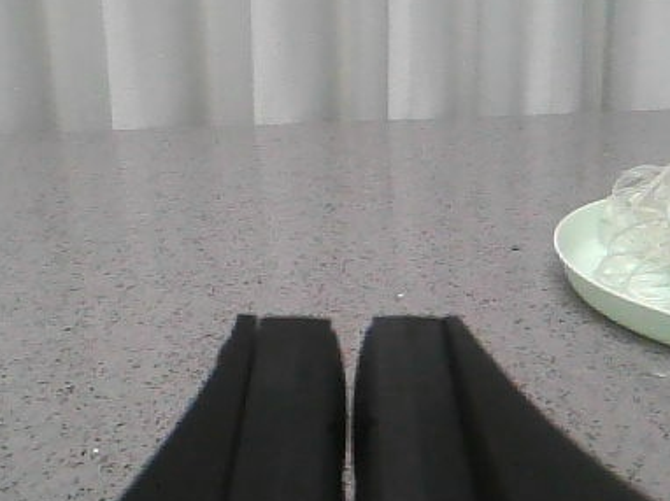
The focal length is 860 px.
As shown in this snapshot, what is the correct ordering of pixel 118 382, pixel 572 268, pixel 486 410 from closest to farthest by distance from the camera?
pixel 486 410, pixel 118 382, pixel 572 268

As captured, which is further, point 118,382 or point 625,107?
point 625,107

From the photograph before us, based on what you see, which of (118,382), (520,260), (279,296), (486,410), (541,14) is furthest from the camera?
(541,14)

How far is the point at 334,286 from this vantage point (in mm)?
437

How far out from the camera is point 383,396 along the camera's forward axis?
0.10 metres

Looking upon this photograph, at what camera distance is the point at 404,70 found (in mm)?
779

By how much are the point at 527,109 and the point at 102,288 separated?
48.2 cm

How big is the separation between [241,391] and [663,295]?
0.34 metres

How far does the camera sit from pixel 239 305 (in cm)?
42.2

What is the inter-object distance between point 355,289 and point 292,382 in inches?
13.17

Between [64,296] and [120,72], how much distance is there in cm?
39.1

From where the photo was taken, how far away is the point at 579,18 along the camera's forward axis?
773 millimetres

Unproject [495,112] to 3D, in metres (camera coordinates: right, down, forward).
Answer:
(0.153, -0.131, 0.806)

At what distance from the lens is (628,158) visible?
2.094ft

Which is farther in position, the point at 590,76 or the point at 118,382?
the point at 590,76

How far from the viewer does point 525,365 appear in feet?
1.16

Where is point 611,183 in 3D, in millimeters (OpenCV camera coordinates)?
(187, -46, 578)

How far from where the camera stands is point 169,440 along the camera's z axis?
8.8 cm

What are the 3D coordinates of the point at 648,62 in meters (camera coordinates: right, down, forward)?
(0.291, -0.175, 0.785)

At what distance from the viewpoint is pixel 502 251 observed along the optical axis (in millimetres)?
471

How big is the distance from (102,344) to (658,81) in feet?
1.97

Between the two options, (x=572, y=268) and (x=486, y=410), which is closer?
(x=486, y=410)

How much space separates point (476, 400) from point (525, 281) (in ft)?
1.14
